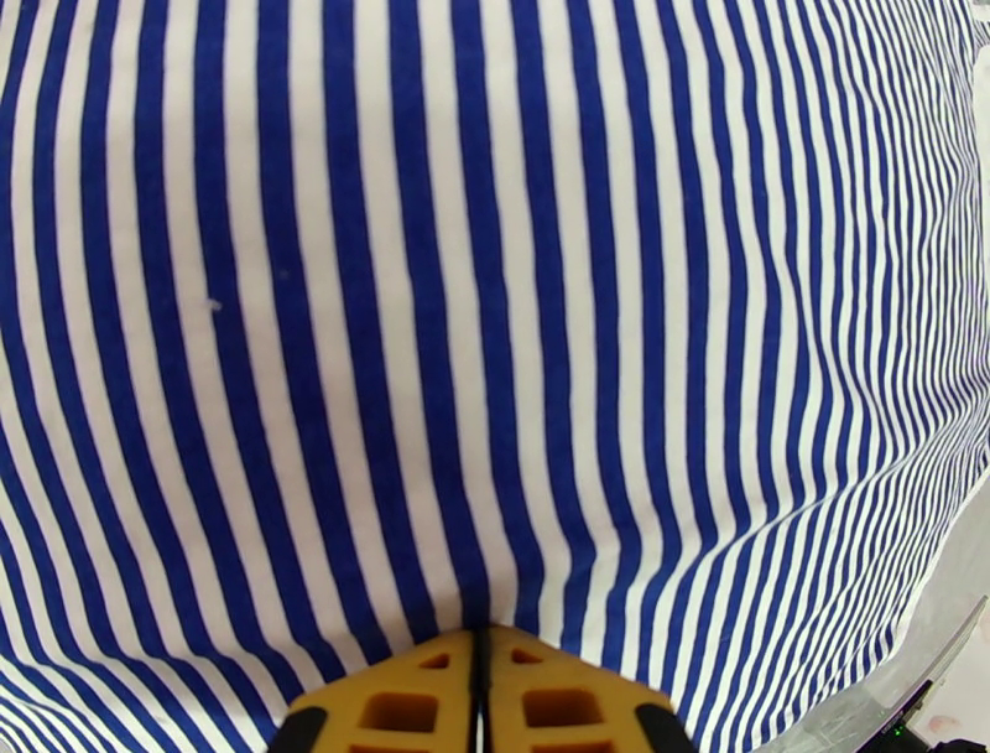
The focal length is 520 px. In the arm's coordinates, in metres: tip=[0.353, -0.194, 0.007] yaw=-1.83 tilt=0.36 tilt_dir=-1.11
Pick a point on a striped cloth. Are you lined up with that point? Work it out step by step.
Striped cloth: at (564, 320)
Spot straight below the gripper: (489, 632)
Error right in the picture ≈ 0.011 m
Error up in the picture ≈ 0.059 m
Picture right, in the arm's axes = (cos(yaw), sin(yaw)) = (cos(-1.83), sin(-1.83)) = (-0.256, -0.967)
Picture up, in the arm's axes = (-sin(yaw), cos(yaw)) = (0.967, -0.256)
Move = error right × picture right + error up × picture up = 0.011 × (-0.256, -0.967) + 0.059 × (0.967, -0.256) = (0.054, -0.026) m
Target = tip + move = (0.353, -0.194) + (0.054, -0.026) = (0.407, -0.220) m
Length of the move = √(0.054² + (-0.026)²) = 0.060 m
Lined up (within 0.02 m)? 0.060 ≥ 0.02, so no
